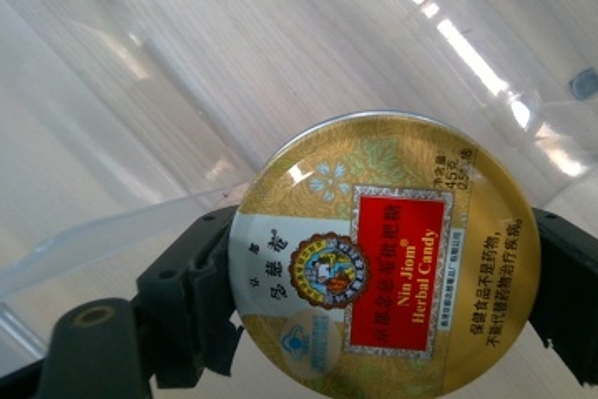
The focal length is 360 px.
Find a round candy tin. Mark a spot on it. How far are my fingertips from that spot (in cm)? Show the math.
Where the fingertips would meet: at (371, 220), depth ≈ 11.2 cm
Round candy tin: at (384, 243), depth ≈ 6.7 cm
Forward = object depth − fingertip depth = 6.7 − 11.2 = -4.5 cm
Right of the fingertips ≈ -0.1 cm
Down from the fingertips ≈ 0.2 cm
Distance = √(forward² + right² + down²) = √((-4.5)² + (-0.1)² + 0.2²) = 4.5 cm
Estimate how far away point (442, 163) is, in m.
0.064
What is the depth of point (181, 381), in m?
0.064
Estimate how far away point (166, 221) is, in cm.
15.1
